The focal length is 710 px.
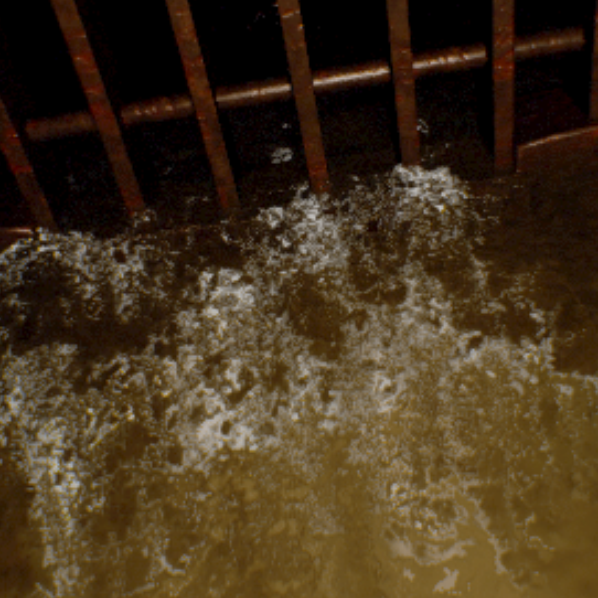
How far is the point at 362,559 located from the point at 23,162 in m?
1.50

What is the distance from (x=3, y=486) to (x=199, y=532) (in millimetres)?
558

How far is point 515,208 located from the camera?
7.58 feet

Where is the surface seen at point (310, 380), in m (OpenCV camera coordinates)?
(0.03, 0.20, 1.96)

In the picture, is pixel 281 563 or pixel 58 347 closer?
pixel 281 563

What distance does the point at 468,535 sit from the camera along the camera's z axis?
62.0 inches

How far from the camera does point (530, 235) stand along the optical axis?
2.25 m

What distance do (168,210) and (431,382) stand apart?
3.55 ft

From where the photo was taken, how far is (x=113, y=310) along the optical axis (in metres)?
2.33

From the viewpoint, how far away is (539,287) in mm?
2072

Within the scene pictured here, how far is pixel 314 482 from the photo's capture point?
1.73 meters

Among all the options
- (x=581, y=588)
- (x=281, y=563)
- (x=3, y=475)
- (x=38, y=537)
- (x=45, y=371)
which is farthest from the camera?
(x=45, y=371)

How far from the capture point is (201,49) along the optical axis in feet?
6.46

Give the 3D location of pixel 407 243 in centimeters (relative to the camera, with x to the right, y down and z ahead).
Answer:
(36, -20, 233)

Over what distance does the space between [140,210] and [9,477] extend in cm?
86

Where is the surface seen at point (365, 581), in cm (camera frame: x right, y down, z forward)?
(14, 56, 154)

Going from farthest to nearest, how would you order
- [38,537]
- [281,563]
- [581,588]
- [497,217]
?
[497,217] → [38,537] → [281,563] → [581,588]

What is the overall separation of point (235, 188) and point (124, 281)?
51 centimetres

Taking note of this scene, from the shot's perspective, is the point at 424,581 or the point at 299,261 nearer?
the point at 424,581

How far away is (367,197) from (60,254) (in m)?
1.02

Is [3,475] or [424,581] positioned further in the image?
[3,475]

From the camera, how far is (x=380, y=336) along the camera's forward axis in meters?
2.04

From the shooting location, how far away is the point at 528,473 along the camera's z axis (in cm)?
165
